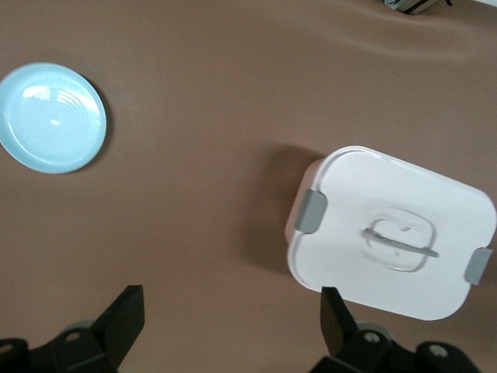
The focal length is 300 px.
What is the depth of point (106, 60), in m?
0.53
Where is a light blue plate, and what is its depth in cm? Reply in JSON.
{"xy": [52, 120], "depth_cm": 53.0}
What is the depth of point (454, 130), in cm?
62.2
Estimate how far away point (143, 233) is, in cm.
58.1
